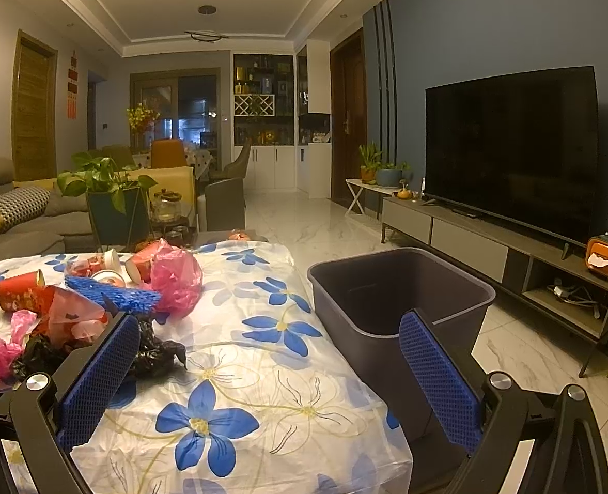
Camera-to-dark grey rectangular plastic bin at (399,297) range in m? A rough figure will do. Answer in a sentence.
It's roughly 0.6 metres from the lens.
What's the depth to the spot at pixel (396,226) in m? A rough figure will do. Tell me briefly.
About 2.4 metres from the camera.
Tell me the distance from the viewpoint to the spot at pixel (27,137). Use m. A rough figure will do. Tell me briefly.
2.1 metres or so.
What is the distance between the spot at pixel (27,137) and the dark grey rectangular plastic bin at (399,297), measured point to point in m? A rough figure will do. Tell me briefly.
Roughly 3.5 metres.
Calculate the distance from the spot at pixel (396,226) to the spot at pixel (21,52). Use m. A rough figure will do. Tell me briefly.
Best guess: 3.8 metres.
please estimate depth for the spot at pixel (275,18)
Use m. A rough figure will do. Tell me briefly.
About 3.6 metres.
Which one is more in the foreground, the spot at pixel (259,55) or the spot at pixel (21,52)? Answer in a sentence.
The nearer one is the spot at pixel (21,52).
